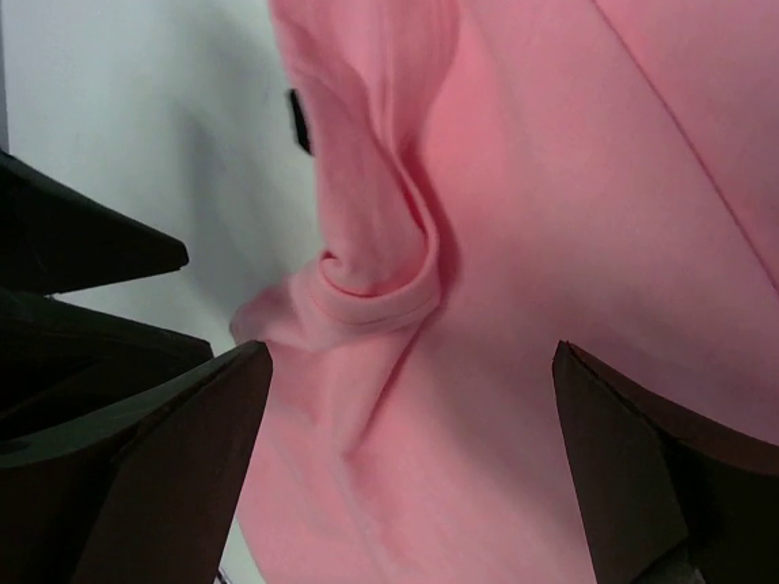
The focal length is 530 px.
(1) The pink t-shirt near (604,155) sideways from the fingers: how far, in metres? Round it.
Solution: right: 0.05 metres
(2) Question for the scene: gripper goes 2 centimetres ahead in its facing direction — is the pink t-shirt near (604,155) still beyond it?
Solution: yep
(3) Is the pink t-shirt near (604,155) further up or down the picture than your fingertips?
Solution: up
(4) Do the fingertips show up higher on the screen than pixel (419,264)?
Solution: nope
